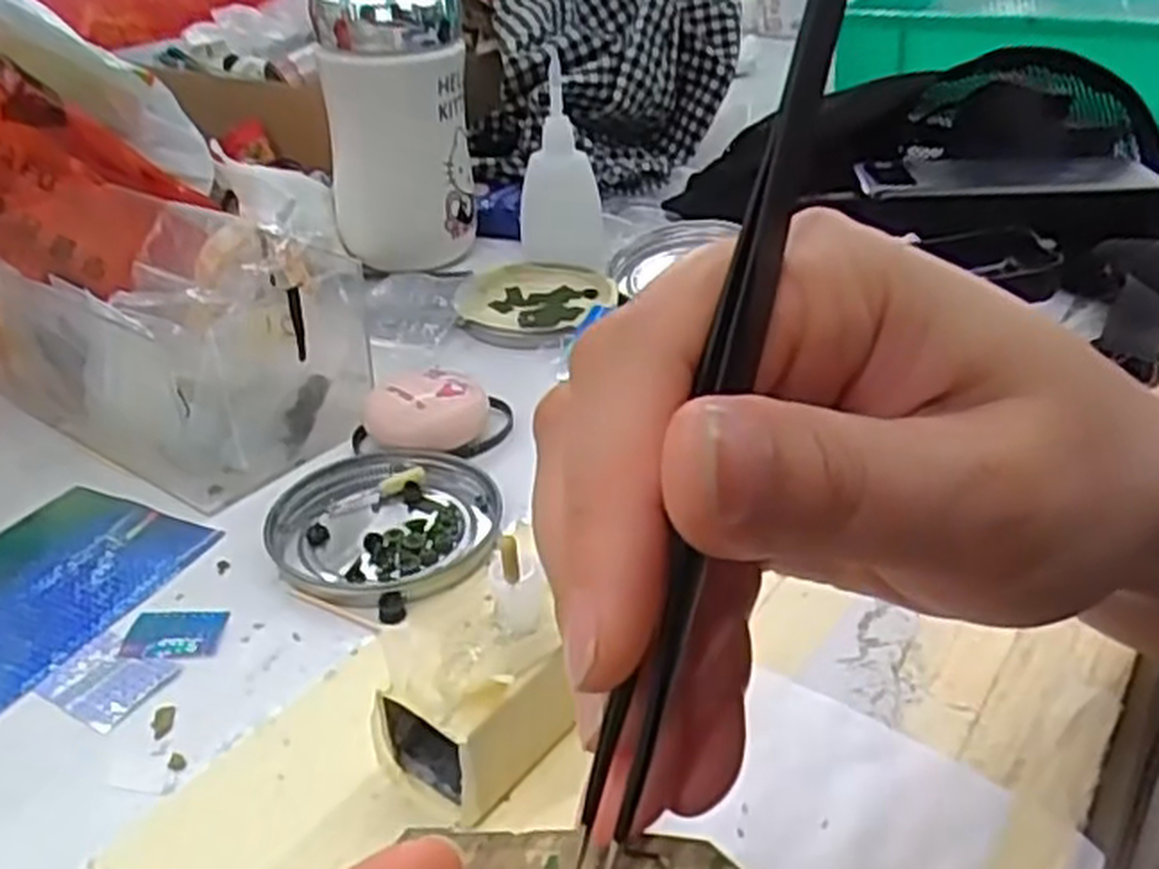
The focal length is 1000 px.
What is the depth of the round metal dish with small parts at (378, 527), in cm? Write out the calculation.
Edge pixels: (264, 545), (502, 511)
Physical size ~ 8.4 cm
Apparent size = sqrt((502 - 264)**2 + (545 - 511)**2) = 240 px
Depth = focal length * physical size / apparent size = 1000 * 8.4 / 240 = 35.0 cm
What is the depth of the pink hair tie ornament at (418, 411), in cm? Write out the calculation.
Edge pixels: (365, 406), (488, 414)
Physical size ~ 4.9 cm
Apparent size = sqrt((488 - 365)**2 + (414 - 406)**2) = 123 px
Depth = focal length * physical size / apparent size = 1000 * 4.9 / 123 = 39.8 cm
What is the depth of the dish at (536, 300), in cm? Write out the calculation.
Edge pixels: (454, 303), (616, 303)
Physical size ~ 8.2 cm
Apparent size = 616 - 454 = 162 px
Depth = focal length * physical size / apparent size = 1000 * 8.2 / 162 = 50.6 cm
